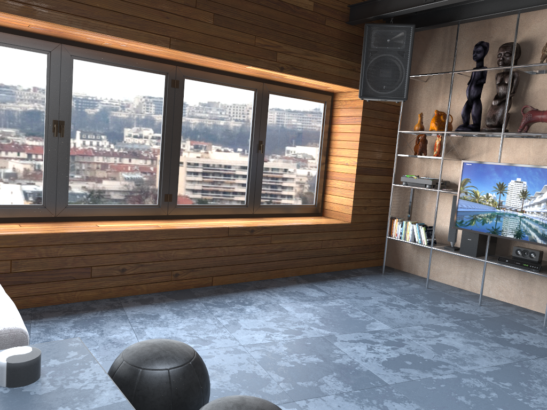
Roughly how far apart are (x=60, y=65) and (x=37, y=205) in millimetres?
1098

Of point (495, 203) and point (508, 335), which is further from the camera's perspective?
point (495, 203)

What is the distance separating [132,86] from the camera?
4017mm

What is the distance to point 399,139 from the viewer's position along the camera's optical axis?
547 centimetres

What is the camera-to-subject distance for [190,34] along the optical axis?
3.77 m

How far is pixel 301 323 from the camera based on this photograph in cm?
346

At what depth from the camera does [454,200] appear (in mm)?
4618

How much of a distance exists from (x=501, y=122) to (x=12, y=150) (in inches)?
161

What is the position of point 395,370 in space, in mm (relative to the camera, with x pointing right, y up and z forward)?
(724, -990, 2821)

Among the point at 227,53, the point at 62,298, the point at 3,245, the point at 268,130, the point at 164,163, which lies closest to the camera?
the point at 3,245

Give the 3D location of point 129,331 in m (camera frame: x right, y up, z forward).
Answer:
(-0.93, -0.83, 3.06)

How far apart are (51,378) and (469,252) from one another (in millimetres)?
3831

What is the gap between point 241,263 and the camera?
14.3 feet

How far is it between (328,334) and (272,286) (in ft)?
3.79

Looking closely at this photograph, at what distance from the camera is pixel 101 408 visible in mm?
1407

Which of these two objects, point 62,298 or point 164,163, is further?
point 164,163

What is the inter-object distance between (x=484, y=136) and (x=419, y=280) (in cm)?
162

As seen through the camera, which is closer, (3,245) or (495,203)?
(3,245)

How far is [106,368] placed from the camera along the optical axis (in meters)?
2.55

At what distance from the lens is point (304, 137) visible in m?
5.25

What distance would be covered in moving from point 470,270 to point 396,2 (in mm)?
2698

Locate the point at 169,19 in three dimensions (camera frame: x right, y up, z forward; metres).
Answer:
(-0.80, 1.42, 3.65)

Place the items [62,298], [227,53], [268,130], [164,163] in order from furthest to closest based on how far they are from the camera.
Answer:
[268,130] → [164,163] → [227,53] → [62,298]
